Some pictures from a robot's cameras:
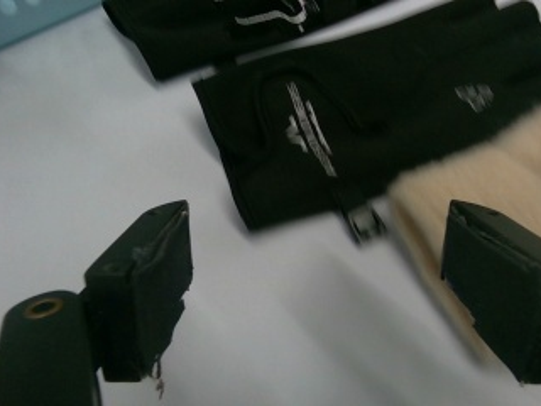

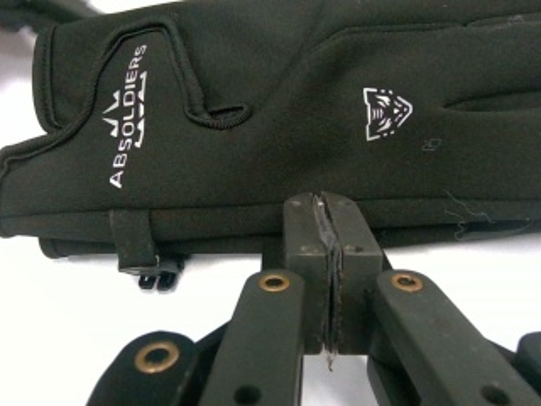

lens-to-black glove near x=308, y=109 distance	114 mm
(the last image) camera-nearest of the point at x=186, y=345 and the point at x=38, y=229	the point at x=186, y=345
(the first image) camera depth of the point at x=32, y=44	245 mm
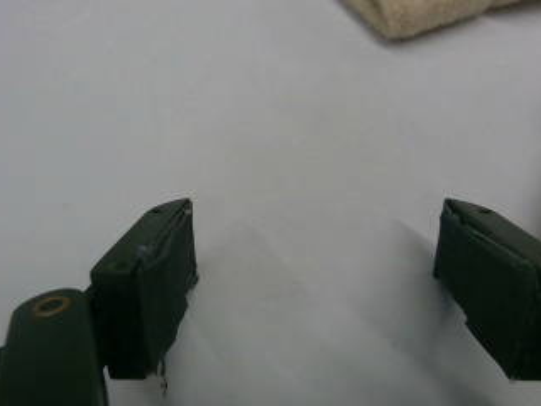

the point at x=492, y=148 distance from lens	127 mm
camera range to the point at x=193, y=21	166 mm
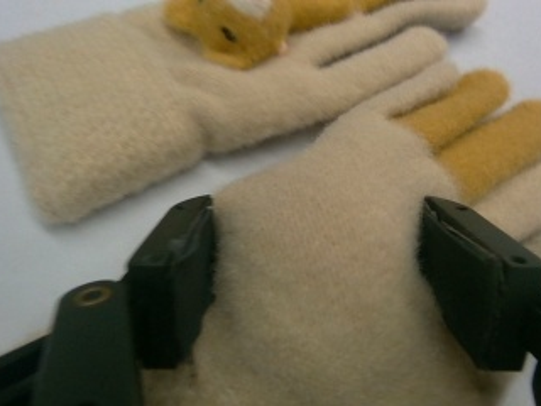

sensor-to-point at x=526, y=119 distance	118 mm
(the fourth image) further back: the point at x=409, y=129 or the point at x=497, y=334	the point at x=409, y=129
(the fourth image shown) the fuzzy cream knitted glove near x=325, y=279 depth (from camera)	80 mm
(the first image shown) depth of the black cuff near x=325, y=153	161 mm
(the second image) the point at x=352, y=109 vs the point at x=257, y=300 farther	the point at x=352, y=109
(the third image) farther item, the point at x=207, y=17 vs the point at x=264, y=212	the point at x=207, y=17
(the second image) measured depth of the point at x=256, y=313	63 mm
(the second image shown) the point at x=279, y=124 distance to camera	113 mm
